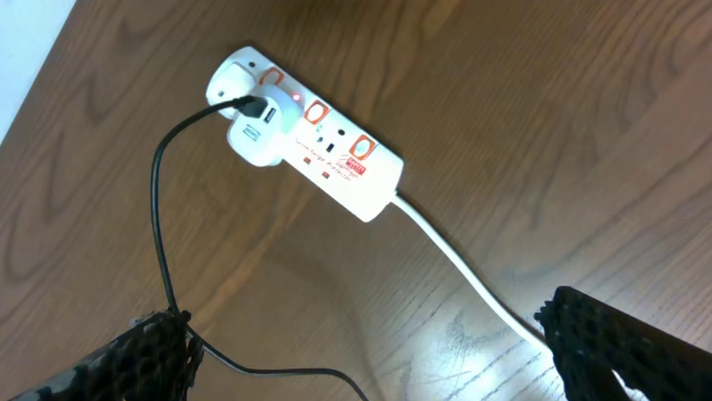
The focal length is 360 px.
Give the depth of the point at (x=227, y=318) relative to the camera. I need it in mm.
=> That's 398 mm.
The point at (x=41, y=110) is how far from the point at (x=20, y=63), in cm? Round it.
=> It's about 5 cm.
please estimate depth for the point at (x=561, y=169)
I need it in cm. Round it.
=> It's roughly 32 cm from the lens.
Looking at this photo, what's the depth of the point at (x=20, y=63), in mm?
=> 402 mm or so.
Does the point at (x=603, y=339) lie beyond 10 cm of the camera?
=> No
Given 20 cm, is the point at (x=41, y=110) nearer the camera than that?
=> No
